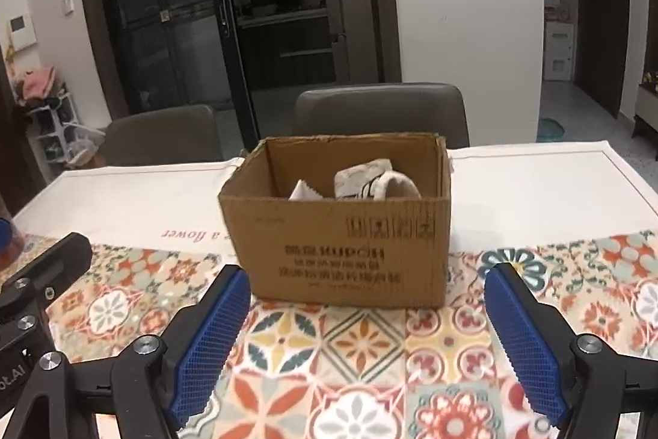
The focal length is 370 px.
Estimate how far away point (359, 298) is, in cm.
39.8
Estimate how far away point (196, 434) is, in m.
0.268
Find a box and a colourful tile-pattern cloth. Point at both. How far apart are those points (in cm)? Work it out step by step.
Box: pixel (332, 252), depth ≈ 36.7 cm
Colourful tile-pattern cloth: pixel (325, 390), depth ≈ 31.9 cm
Offset in the image plane ≈ 13.6 cm
Depth offset = 36.7 - 31.9 = 4.8 cm
Straight-line distance = sqrt(offset in the image plane^2 + depth offset^2) = sqrt(13.6^2 + 4.8^2) = 14.4 cm
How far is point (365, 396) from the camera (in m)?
0.311
